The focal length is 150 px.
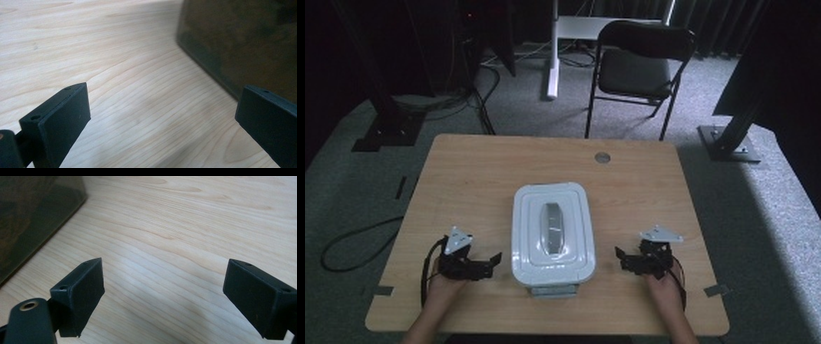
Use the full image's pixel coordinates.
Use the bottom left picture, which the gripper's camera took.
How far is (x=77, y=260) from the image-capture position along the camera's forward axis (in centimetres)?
14.8

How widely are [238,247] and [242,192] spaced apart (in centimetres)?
9.5

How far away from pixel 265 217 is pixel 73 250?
21.4 centimetres

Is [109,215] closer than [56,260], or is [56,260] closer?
[56,260]

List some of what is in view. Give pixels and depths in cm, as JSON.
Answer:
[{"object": "box wall", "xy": [31, 215], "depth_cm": 14.2}]

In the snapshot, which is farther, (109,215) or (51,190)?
(109,215)

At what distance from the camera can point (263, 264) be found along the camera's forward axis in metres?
0.14

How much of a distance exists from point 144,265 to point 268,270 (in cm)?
11.2

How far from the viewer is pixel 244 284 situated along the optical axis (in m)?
0.08

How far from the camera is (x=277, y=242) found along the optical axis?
0.500 feet

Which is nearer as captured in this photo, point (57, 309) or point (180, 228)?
point (57, 309)

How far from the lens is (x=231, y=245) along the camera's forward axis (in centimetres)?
15.3

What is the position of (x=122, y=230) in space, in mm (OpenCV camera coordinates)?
(-28, -32, 168)

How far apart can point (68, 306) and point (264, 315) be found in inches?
3.44

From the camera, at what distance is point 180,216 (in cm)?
17.7

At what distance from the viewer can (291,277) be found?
132 millimetres

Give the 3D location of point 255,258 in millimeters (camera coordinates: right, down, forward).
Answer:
(102, -2, 144)

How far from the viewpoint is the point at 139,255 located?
0.15m
